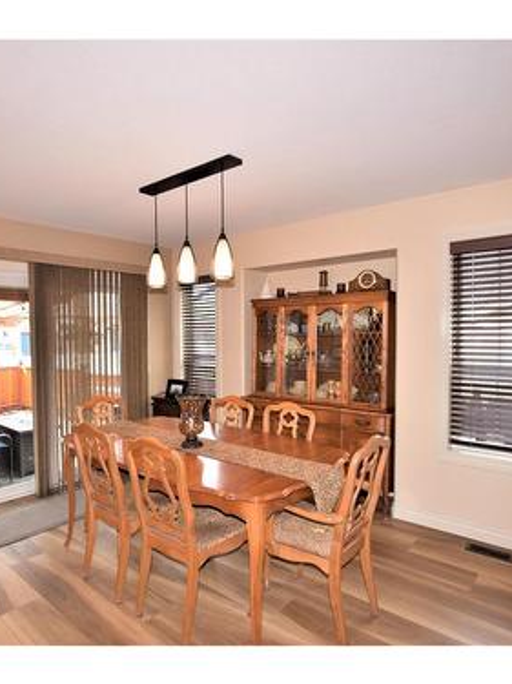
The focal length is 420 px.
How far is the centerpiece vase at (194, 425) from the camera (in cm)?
264.3
